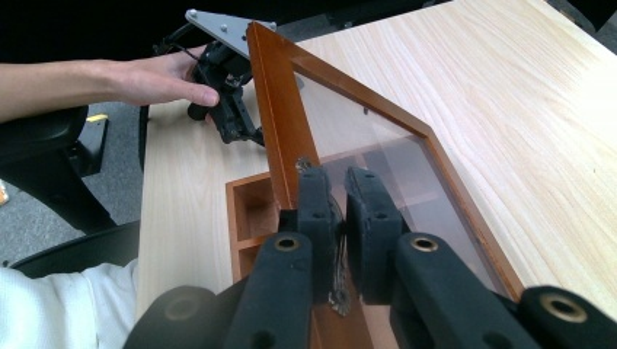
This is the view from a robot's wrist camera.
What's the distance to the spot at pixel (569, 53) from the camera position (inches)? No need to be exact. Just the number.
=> 16
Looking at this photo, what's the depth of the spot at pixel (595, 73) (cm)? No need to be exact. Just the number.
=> 38
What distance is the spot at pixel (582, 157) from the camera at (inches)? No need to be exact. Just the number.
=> 13
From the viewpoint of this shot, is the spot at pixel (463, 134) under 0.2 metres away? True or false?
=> False
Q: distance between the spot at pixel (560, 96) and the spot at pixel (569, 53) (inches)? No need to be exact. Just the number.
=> 3
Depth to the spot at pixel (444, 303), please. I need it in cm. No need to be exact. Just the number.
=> 5
